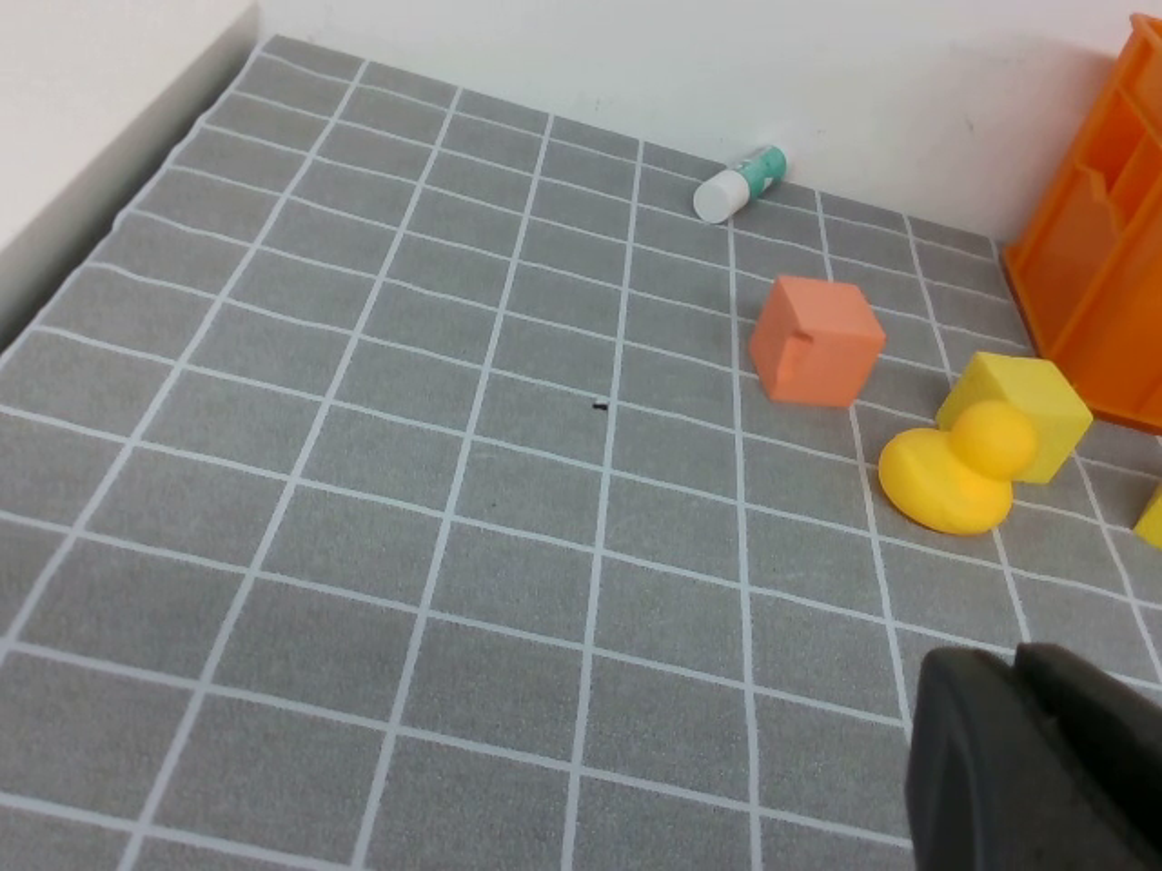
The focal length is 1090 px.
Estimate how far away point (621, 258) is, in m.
0.509
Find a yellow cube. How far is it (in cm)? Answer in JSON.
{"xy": [1026, 381], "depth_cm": 41.5}
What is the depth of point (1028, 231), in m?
0.577
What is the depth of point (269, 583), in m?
0.320
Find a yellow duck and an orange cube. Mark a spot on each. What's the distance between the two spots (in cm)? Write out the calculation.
Yellow duck: pixel (946, 479), depth ~ 40.0 cm
Orange cube: pixel (817, 343), depth ~ 43.2 cm
Offset in the image plane ~ 6.6 cm
Depth offset = 43.2 - 40.0 = 3.2 cm
Straight-line distance = sqrt(offset in the image plane**2 + depth offset**2) = sqrt(6.6**2 + 3.2**2) = 7.3 cm
